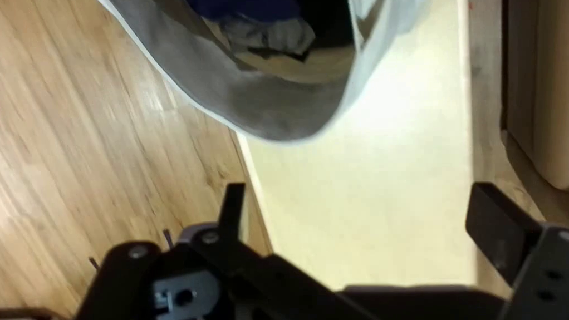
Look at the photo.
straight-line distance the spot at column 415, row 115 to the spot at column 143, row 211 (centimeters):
121
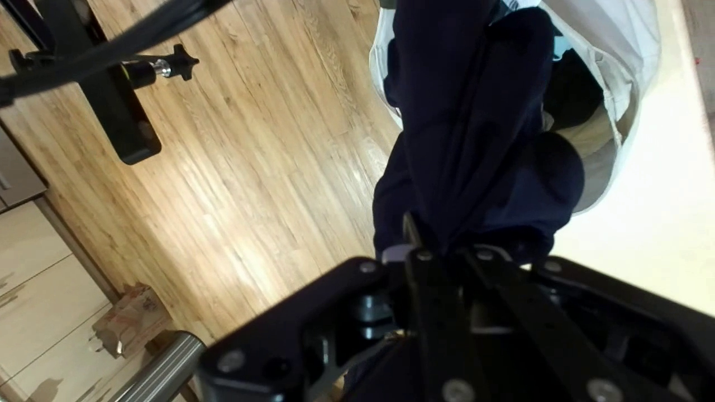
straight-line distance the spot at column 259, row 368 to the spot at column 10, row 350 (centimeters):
297
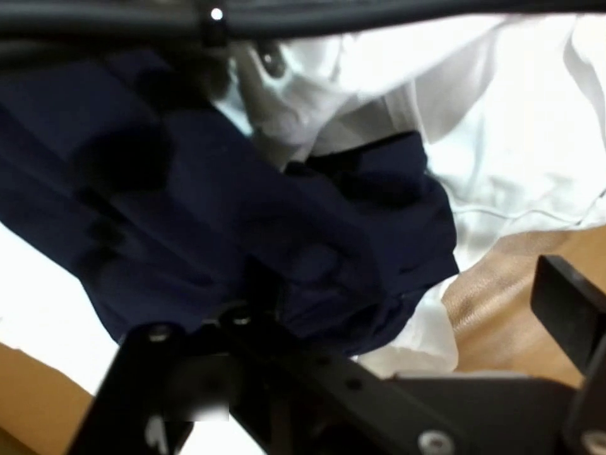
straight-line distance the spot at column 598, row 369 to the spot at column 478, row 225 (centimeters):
16
